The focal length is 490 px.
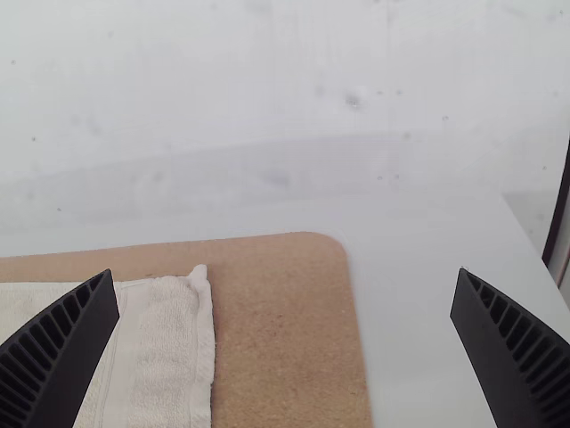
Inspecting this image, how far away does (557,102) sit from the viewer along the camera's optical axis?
0.71 metres

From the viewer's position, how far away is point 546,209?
0.85 m

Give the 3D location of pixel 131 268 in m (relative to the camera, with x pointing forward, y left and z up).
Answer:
(0.438, 0.150, -0.041)

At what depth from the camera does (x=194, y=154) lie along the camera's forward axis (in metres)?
0.78

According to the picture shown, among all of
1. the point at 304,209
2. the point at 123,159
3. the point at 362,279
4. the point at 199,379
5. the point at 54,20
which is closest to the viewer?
the point at 199,379

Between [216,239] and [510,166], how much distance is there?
57.7cm

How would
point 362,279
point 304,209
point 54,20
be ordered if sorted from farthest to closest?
point 54,20
point 304,209
point 362,279

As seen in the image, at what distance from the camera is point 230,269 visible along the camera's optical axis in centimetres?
42.7

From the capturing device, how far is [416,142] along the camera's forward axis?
0.77 metres

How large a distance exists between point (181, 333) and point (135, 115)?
47.6 centimetres

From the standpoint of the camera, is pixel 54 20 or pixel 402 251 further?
pixel 54 20

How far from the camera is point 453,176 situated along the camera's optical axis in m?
0.80

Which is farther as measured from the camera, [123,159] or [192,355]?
[123,159]

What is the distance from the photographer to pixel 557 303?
352 millimetres

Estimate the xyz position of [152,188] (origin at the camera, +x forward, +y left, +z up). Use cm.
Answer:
(81.6, 23.8, 6.3)

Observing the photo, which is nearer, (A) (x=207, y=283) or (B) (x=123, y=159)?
(A) (x=207, y=283)

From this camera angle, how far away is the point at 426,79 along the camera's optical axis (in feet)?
2.30

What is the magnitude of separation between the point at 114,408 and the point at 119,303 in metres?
0.11

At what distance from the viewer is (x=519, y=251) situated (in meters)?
0.41

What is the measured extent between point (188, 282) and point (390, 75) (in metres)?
0.46

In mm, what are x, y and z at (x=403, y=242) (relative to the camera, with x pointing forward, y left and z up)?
(439, -102, -16)

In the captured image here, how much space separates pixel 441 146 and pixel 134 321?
0.58 metres

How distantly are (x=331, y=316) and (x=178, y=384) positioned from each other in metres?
0.13
